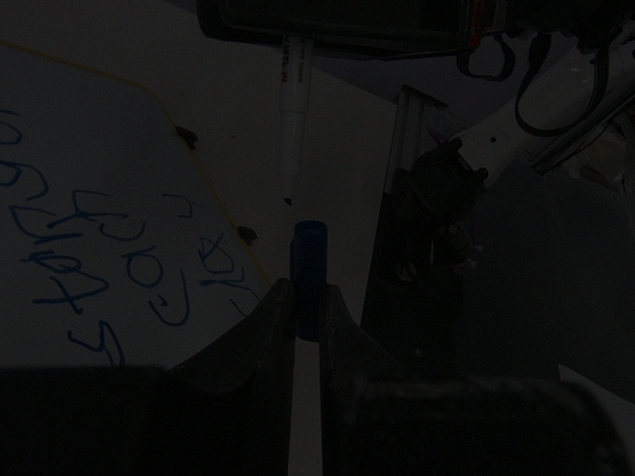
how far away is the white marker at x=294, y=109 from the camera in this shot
The range from the camera to the white marker at x=294, y=109 is 5.4 inches.
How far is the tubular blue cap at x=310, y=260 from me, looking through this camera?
Looking through the camera, the tubular blue cap at x=310, y=260 is about 5.4 inches away.
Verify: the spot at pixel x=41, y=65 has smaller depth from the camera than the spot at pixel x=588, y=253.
Yep.
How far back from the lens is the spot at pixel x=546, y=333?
The range from the camera to the spot at pixel x=546, y=333 is 23.7 inches.
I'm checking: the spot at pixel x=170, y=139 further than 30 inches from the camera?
Nope.
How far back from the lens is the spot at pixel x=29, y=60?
The z-distance from the camera to the spot at pixel x=29, y=60 is 16.0 inches.
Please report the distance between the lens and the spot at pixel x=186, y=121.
The z-distance from the camera to the spot at pixel x=186, y=121 is 22.9 inches.
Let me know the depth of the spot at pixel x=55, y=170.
The estimated depth of the spot at pixel x=55, y=170 from the camera is 13.8 inches.
